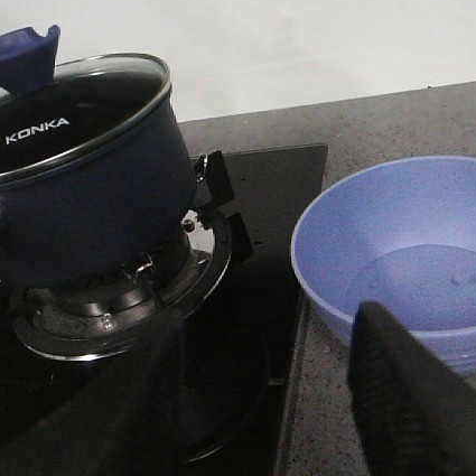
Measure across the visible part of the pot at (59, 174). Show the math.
Real size ≈ 16.6 cm
Edges: (52, 27), (52, 285)
Size in the image = 285 - 27 = 258 px
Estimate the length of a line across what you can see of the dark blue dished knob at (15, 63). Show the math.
Real size ≈ 4.3 cm
Edges: (6, 33), (25, 92)
Size in the image = √((25 - 6)² + (92 - 33)²) = 62 px
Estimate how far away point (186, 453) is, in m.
0.298
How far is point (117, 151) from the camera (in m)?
0.314
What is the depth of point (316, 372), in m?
0.327
